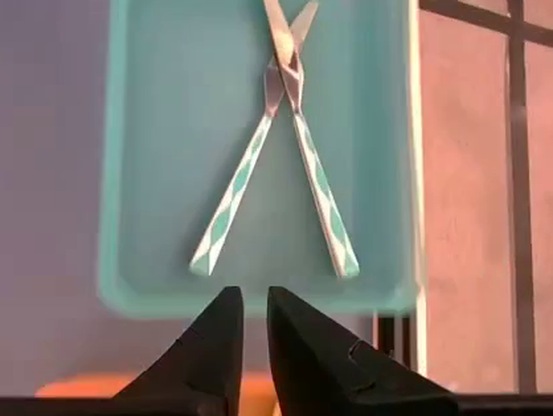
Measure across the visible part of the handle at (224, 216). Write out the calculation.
Real size: about 12.4 cm
Opposite edges: (198, 273), (271, 119)
Apparent size = sqrt((271 - 198)^2 + (273 - 119)^2) = 170 px
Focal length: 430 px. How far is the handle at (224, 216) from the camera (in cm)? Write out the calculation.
Distance from the camera = focal length * real size / apparent size = 430 * 12.4 / 170 = 31.4 cm
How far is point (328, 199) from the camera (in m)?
0.311
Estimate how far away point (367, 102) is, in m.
0.314
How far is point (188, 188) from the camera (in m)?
0.296
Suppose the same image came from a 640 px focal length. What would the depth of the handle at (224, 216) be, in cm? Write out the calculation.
Distance from the camera = focal length * real size / apparent size = 640 * 12.4 / 170 = 46.7 cm
